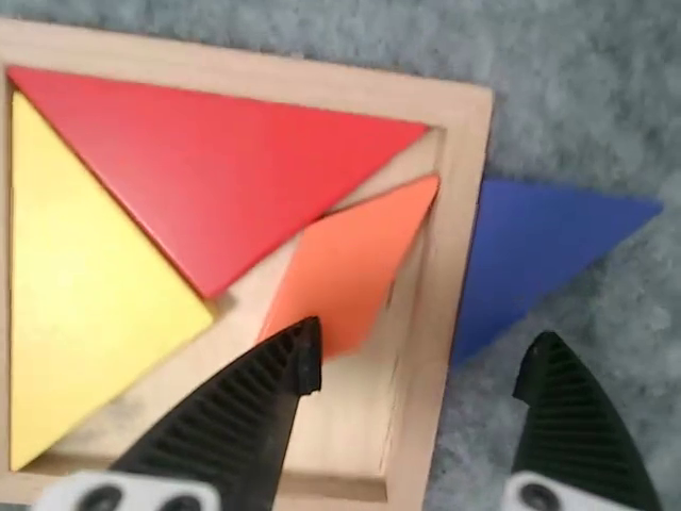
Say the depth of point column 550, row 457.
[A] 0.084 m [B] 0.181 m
[A]
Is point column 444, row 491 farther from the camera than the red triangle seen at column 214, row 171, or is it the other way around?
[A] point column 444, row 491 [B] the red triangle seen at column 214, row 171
[A]
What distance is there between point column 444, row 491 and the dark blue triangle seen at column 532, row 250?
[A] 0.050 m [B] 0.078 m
[B]
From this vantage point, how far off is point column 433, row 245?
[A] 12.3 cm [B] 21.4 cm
[A]
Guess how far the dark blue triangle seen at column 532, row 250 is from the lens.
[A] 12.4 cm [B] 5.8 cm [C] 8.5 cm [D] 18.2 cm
[A]
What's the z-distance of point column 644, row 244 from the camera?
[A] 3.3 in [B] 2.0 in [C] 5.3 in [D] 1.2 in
[C]
